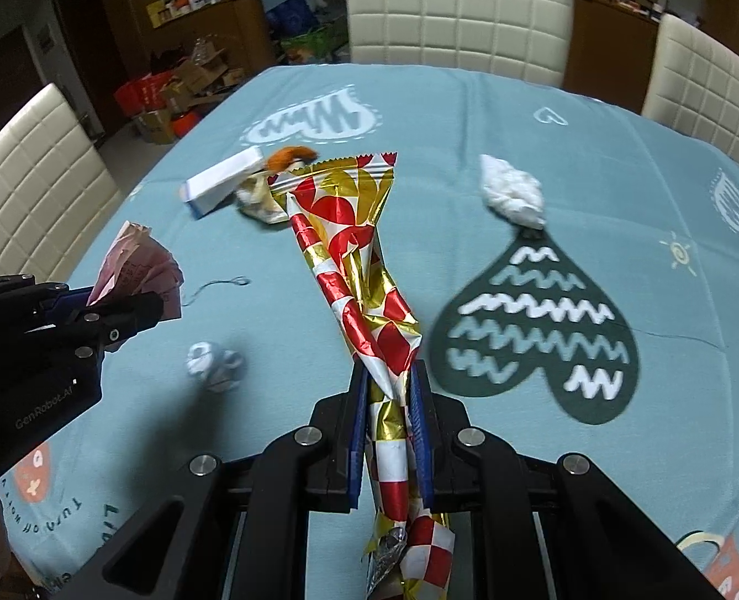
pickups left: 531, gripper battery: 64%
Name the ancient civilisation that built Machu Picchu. Machu Picchu was built by the Inca.
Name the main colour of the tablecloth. Light blue
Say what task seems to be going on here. Grippers seem to be picking up crumpled wrappers and paper scraps to clear a table.
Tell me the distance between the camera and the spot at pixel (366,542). approximately 14.5 cm
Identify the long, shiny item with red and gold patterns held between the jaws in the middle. It is a crumpled, twisted foil wrapper.
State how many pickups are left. There are 531 pickups left.
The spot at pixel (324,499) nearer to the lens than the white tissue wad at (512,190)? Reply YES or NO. YES
